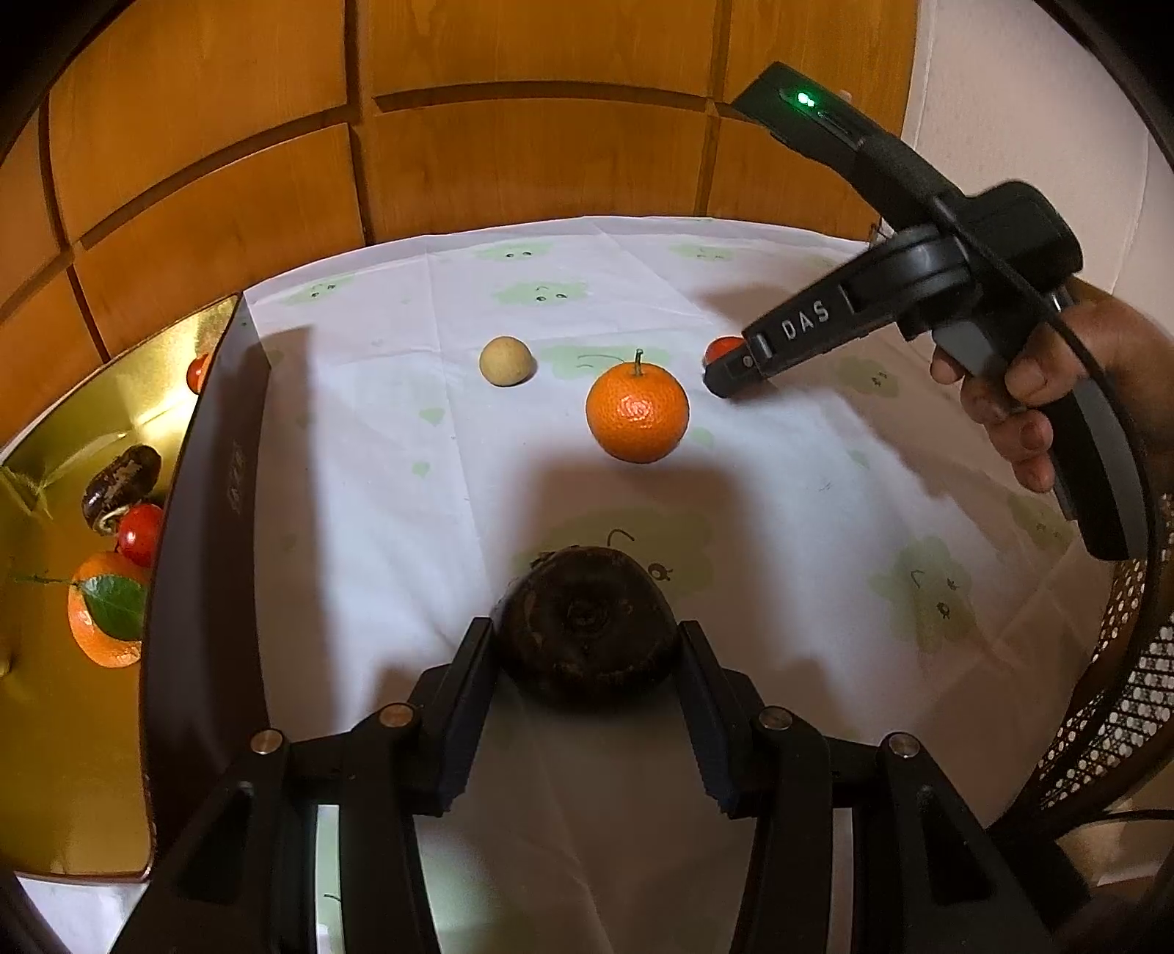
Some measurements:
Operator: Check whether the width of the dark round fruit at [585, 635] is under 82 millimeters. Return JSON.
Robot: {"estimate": true}
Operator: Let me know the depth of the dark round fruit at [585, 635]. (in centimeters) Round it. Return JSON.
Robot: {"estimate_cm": 10}
